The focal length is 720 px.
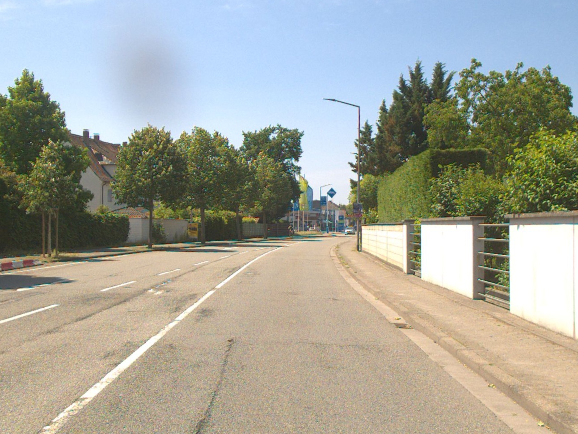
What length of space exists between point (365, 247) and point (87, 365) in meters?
33.1

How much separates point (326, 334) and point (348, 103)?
3493cm

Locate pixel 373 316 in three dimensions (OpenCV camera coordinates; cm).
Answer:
(147, 164, 1253)

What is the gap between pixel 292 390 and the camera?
22.5 feet

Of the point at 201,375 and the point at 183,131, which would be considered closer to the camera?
the point at 201,375

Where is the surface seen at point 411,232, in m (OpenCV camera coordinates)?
(3.79, 0.46, 22.33)

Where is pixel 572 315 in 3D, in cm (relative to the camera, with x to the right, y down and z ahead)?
(374, 124, 957)

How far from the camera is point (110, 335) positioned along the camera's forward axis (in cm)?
1000

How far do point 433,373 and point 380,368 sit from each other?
1.89ft

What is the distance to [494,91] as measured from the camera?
54.2 meters

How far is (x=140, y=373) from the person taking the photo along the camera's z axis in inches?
296

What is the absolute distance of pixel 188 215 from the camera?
2676 inches

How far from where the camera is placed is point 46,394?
6.48m

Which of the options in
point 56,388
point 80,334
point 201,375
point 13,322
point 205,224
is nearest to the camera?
point 56,388

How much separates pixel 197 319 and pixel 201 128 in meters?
45.6

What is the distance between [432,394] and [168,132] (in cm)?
3956

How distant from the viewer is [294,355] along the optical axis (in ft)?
28.3

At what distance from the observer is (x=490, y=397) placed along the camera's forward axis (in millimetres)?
6643

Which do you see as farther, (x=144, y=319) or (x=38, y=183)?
(x=38, y=183)

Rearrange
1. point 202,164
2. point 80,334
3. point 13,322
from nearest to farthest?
point 80,334, point 13,322, point 202,164

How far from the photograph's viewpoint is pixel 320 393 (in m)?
6.75

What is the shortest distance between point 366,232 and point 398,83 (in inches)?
1073

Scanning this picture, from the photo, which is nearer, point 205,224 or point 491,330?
point 491,330
